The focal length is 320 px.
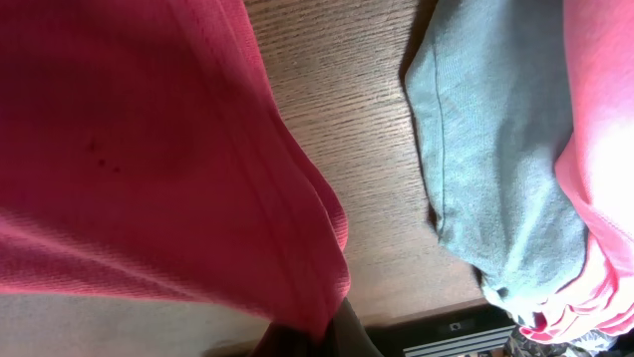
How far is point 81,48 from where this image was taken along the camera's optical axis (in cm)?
9.8

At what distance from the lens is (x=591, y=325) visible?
0.951ft

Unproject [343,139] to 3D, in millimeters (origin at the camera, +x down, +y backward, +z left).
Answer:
(-17, -139, -11)

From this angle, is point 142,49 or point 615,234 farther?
point 615,234

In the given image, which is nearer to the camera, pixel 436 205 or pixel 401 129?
pixel 401 129

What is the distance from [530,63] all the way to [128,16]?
0.435 ft

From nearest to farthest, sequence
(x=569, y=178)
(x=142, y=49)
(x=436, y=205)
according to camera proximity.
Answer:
(x=142, y=49) → (x=569, y=178) → (x=436, y=205)

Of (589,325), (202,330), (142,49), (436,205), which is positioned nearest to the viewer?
(142,49)

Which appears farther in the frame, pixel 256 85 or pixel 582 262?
pixel 582 262

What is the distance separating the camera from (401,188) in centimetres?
16.6

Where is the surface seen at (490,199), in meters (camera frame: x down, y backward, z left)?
(0.011, -0.164, -0.088)

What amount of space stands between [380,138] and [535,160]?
0.066 m

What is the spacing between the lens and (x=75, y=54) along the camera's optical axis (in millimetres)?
99

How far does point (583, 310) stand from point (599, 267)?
0.275 feet

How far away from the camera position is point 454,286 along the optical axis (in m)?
0.255

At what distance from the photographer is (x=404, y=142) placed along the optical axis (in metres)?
0.145

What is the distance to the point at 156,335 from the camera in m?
0.249

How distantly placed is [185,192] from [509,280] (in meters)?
0.192

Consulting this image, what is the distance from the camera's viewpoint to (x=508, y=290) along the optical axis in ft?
0.697

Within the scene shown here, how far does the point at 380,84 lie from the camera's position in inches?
4.86

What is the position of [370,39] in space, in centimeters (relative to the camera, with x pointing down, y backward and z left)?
(-4.8, -11.1, -1.8)

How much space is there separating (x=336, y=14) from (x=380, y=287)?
19.5 centimetres

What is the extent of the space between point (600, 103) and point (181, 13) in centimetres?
12.5
